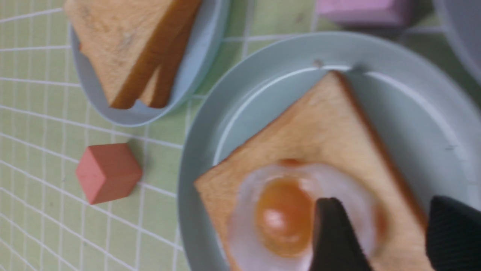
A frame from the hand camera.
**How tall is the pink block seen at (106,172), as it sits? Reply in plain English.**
In this pose, the height of the pink block seen at (106,172) is 3.5 cm.

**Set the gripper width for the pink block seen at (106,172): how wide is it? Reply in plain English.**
The true width of the pink block seen at (106,172) is 5.2 cm.

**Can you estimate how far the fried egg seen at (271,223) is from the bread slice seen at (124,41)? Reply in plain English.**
The vector from the bread slice seen at (124,41) to the fried egg seen at (271,223) has a length of 16.8 cm.

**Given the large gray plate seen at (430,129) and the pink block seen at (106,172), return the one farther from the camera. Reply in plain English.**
In terms of distance to the camera, between the large gray plate seen at (430,129) and the pink block seen at (106,172) the larger belongs to the pink block.

